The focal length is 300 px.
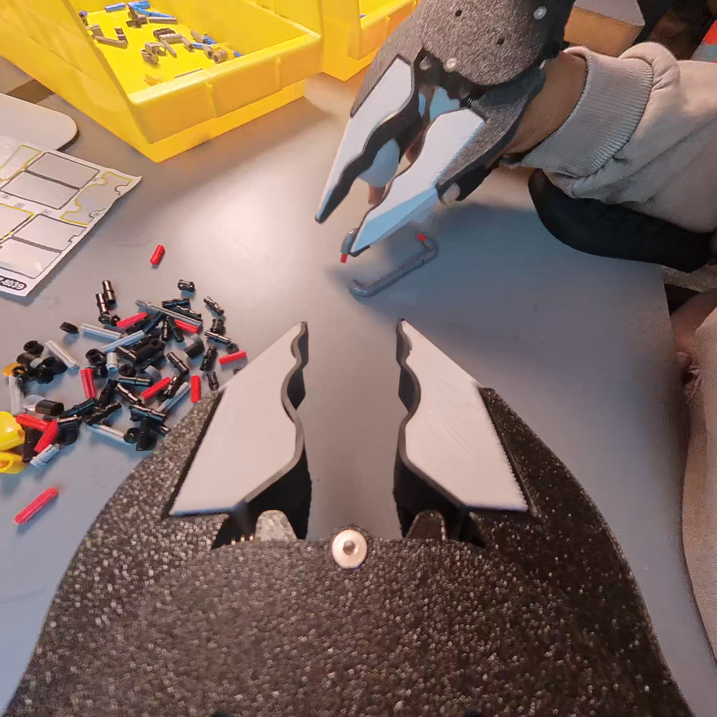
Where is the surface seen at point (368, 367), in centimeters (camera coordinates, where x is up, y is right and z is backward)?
(-0.6, 0.7, -19.6)

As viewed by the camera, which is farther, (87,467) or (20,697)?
(87,467)

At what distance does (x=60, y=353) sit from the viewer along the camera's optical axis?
17.0 centimetres

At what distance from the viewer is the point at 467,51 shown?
0.536 ft

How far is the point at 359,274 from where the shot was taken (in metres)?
0.230

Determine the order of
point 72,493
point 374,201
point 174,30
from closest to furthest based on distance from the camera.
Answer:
point 72,493, point 374,201, point 174,30

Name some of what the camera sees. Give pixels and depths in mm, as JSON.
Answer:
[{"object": "beige sleeve", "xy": [640, 127], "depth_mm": 209}, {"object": "grey worktop", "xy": [504, 349], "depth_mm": 216}, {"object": "glossy yellow bin", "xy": [217, 85], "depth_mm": 235}, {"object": "grey bent rod", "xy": [393, 275], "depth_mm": 227}]

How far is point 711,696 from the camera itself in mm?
142

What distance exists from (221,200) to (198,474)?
0.247 meters

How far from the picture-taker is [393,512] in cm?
16.0

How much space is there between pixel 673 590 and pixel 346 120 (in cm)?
44.8

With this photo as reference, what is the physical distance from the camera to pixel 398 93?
18.1 cm

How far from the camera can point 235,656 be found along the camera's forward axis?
41 millimetres

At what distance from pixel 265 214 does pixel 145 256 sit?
9.4cm

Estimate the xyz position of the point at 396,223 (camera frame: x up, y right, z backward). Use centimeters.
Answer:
(8.6, 2.4, -19.1)

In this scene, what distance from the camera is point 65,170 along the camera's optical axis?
0.234m

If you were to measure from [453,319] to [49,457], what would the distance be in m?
0.246

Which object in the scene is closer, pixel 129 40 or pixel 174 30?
pixel 129 40
